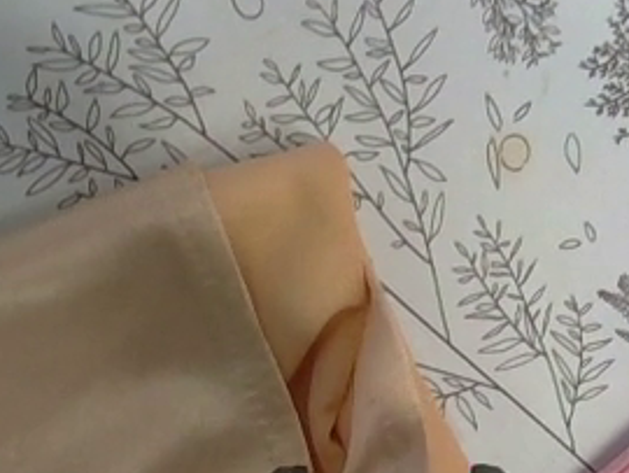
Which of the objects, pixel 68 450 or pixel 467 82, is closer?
pixel 68 450

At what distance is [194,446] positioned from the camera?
0.176 metres

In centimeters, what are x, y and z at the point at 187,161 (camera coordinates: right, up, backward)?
(-2.3, 1.3, -17.7)

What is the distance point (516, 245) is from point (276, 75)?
0.204ft

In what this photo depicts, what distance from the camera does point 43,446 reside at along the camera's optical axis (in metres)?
0.168

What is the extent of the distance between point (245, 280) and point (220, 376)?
0.062ft

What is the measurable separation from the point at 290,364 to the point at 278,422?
12 millimetres

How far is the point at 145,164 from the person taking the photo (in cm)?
17.7

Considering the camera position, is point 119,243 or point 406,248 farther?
point 406,248

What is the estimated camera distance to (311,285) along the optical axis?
0.598 ft

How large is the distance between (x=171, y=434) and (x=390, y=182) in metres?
0.066

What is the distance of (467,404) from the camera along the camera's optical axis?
0.651 feet

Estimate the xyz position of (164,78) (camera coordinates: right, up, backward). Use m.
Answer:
(-0.027, 0.028, -0.177)

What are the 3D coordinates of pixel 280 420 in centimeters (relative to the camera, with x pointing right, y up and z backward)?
(-0.7, -3.6, -17.9)

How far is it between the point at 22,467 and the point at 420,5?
0.116 m

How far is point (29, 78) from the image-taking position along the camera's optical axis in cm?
17.1

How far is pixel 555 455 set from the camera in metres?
0.205

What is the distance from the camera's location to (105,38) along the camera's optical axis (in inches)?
6.83

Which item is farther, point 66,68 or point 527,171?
point 527,171

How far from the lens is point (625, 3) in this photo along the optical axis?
0.650 ft

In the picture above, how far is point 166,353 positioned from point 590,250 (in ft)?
0.315
